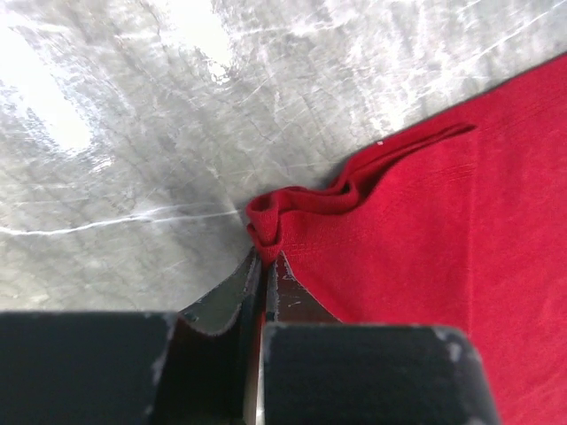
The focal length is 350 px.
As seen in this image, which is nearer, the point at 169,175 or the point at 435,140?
the point at 169,175

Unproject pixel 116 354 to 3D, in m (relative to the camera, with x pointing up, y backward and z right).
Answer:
(-0.013, -0.031, -0.015)

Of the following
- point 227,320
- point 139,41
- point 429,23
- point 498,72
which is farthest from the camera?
point 498,72

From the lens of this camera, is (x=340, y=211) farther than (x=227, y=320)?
Yes

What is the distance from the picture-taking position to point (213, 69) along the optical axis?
127 millimetres

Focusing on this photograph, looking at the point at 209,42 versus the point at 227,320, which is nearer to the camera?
the point at 227,320

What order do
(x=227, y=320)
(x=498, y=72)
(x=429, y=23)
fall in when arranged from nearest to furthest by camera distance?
(x=227, y=320) < (x=429, y=23) < (x=498, y=72)

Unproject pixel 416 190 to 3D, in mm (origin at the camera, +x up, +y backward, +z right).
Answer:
(12, -174, 68)

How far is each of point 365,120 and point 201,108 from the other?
2.81 inches

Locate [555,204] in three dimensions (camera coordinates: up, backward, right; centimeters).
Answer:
(0.7, -21.5, 17.1)

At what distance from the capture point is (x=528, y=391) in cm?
29.1

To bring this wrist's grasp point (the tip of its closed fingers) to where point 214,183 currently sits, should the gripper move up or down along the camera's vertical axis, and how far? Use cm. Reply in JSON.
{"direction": "up", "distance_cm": 3.0}

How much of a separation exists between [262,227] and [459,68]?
117mm

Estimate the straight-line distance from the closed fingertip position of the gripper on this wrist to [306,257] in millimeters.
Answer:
25

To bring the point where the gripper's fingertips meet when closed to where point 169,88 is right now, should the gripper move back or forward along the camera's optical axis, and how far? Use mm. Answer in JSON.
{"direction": "back", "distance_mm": 24}

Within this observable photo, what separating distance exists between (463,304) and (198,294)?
0.540ft

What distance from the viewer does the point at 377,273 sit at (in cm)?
18.4

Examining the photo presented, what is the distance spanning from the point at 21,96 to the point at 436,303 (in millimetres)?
223

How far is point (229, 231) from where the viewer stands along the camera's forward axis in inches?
6.04

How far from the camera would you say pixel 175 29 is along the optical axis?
4.69 inches

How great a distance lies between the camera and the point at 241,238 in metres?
0.16

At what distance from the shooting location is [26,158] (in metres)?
0.12

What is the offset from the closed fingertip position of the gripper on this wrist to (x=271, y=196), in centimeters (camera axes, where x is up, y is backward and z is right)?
(2.6, -0.2, 0.1)

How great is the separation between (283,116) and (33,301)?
12.6cm

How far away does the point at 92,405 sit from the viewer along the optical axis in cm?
2.9

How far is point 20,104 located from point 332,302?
6.11 inches

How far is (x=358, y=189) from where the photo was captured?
0.16m
